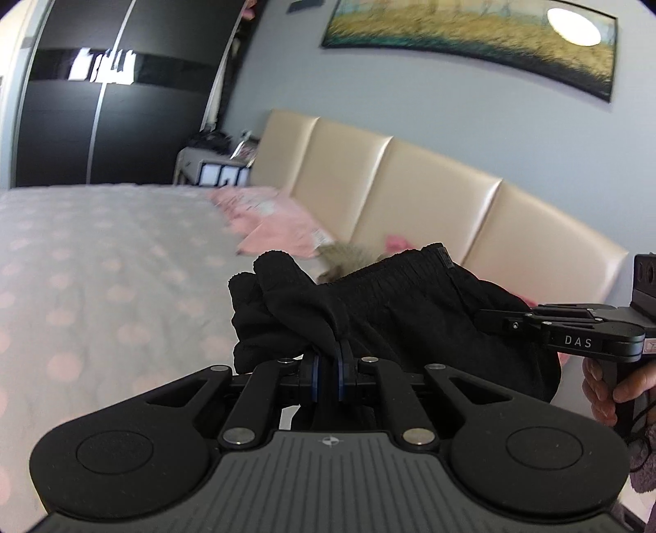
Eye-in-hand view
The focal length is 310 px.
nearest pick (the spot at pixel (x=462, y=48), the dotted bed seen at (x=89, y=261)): The dotted bed seen at (x=89, y=261)
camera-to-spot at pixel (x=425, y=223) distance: 100 centimeters
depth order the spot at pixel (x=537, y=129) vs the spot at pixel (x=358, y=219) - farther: The spot at pixel (x=358, y=219)
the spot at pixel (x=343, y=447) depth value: 6 centimeters
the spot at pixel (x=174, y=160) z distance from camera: 209 centimeters
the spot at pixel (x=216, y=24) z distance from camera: 166 centimeters
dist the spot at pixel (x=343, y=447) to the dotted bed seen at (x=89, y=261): 92 centimeters
